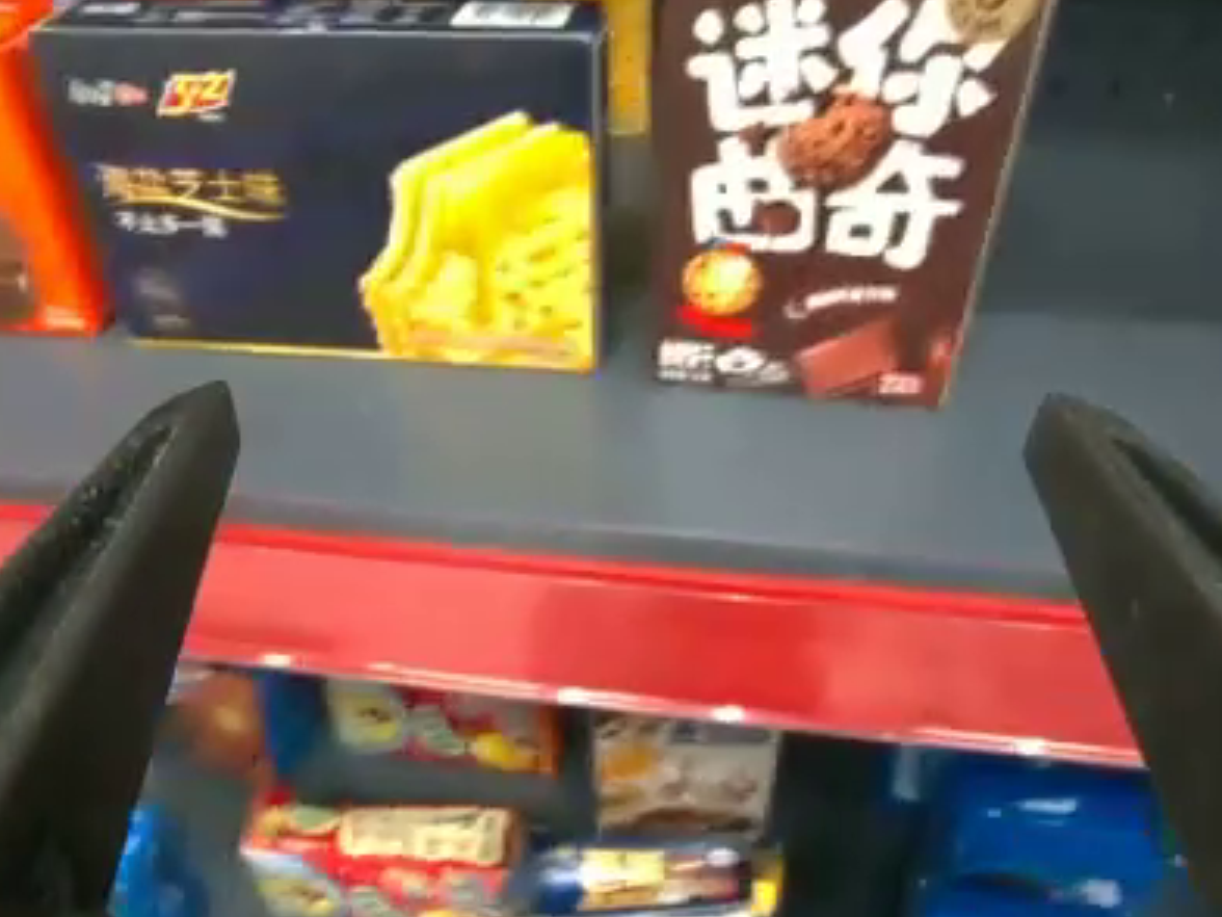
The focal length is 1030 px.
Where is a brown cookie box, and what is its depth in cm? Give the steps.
Position in the image: (849, 138)
Edges: (654, 134), (1009, 156)
Size in the image = sqrt((1009 - 654)**2 + (156 - 134)**2) = 356 px
True size ~ 8.8 cm
Depth = focal length * true size / size in the image = 1030 * 8.8 / 356 = 25.5 cm
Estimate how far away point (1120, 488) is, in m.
0.101
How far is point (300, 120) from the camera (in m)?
0.280
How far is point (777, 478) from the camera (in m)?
0.284
